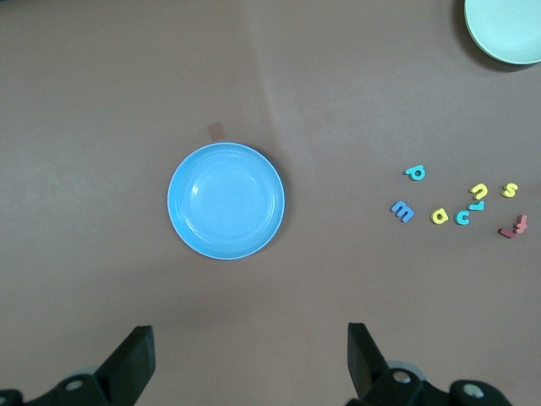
Question: Quick one: depth of the blue plate at (225, 200)?
Answer: 57.1 centimetres

Question: what depth is the spot at (44, 275) at
Answer: 58.5 centimetres

Question: Distance between the spot at (443, 170) and the blue plate at (225, 200) please
Answer: 38.8 centimetres

Question: What distance separates the spot at (213, 351) from the camera?
Answer: 59.8 centimetres

Question: In the actual world, the spot at (316, 183) is how far from the spot at (213, 351)?
Answer: 35.8 centimetres

Question: How far apart, point to point, are the spot at (44, 275) and the spot at (150, 285)?
Answer: 19.3 centimetres

